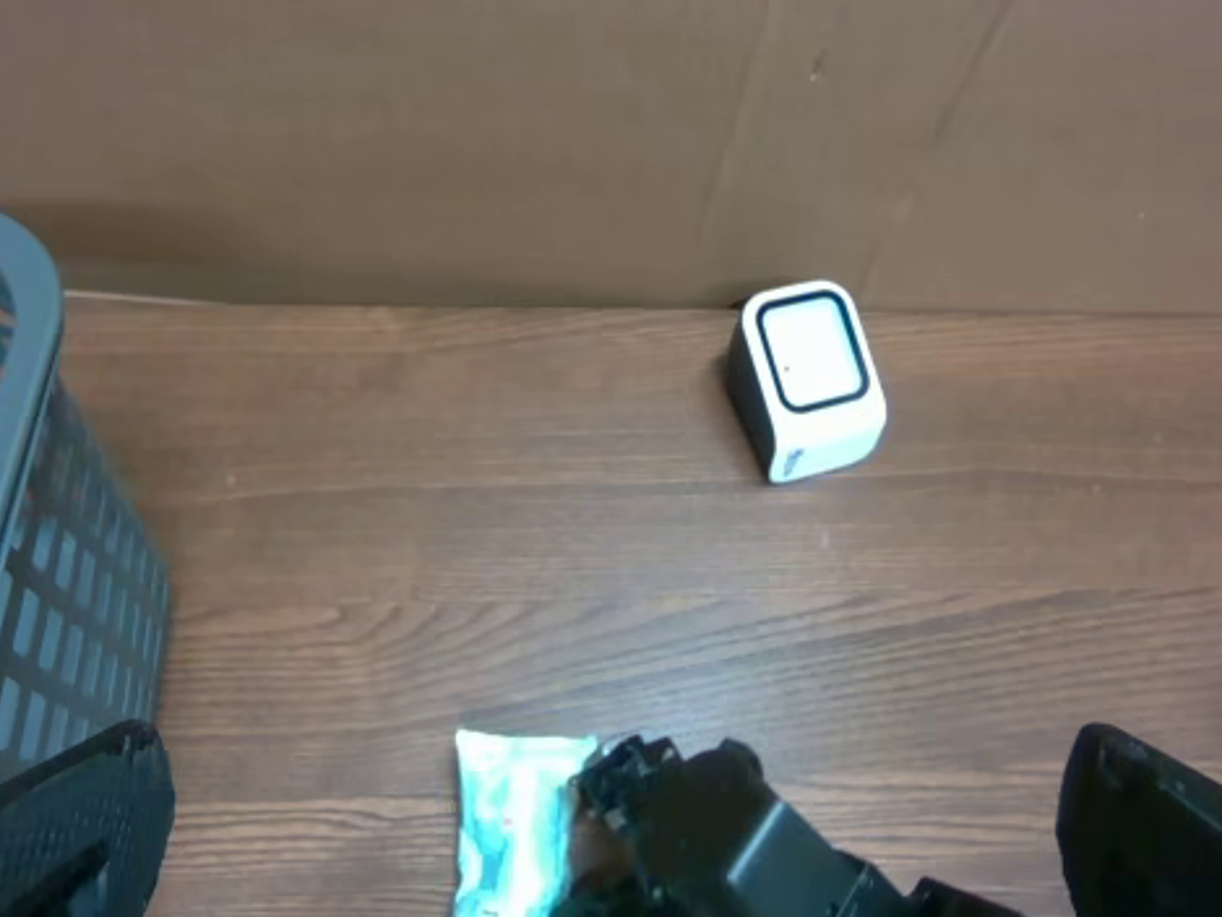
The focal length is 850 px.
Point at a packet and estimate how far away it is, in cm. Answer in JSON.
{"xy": [517, 769], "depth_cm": 51.9}
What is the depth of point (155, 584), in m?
0.51
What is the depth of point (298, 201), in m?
0.61
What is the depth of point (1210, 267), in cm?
70.6
